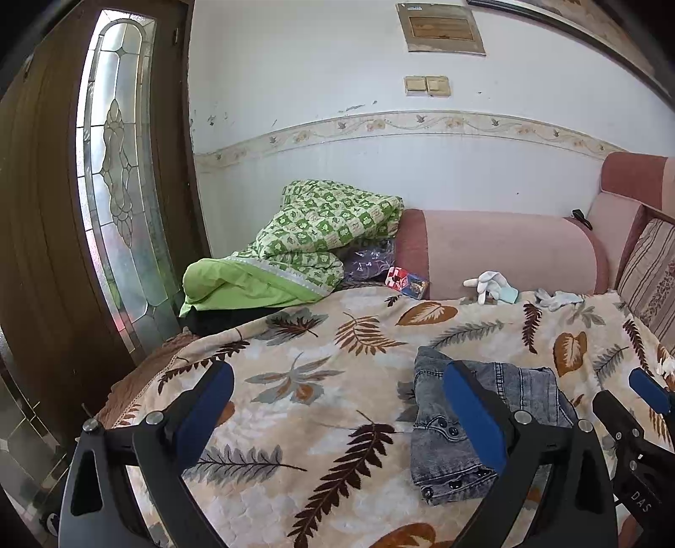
distance from camera to the surface at 376,407: 0.37 m.
estimated depth of the surface at 532,177: 0.73 m.
the surface at 416,148 distance to camera: 0.83 m.
the surface at 342,199 depth value: 0.80 m.
